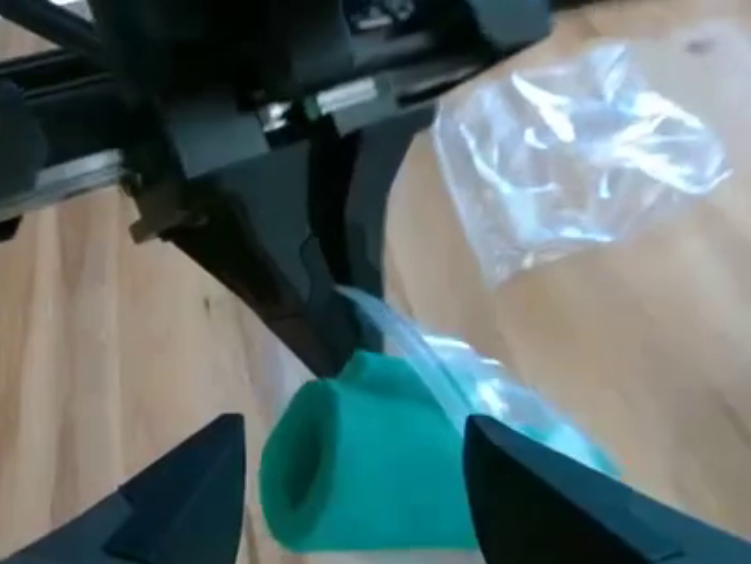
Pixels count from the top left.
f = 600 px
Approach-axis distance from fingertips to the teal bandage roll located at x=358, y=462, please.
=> 0.022 meters
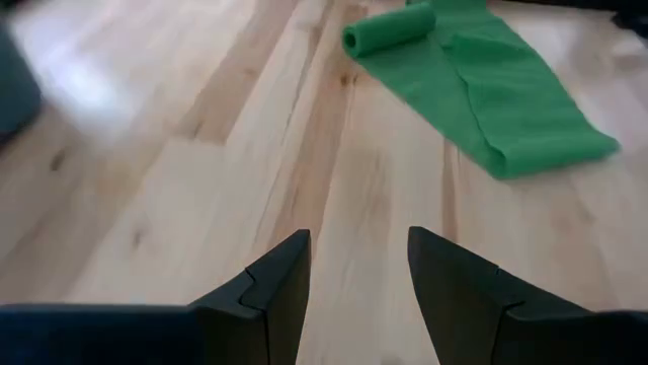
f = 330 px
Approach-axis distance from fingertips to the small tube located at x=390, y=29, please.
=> 0.263 meters
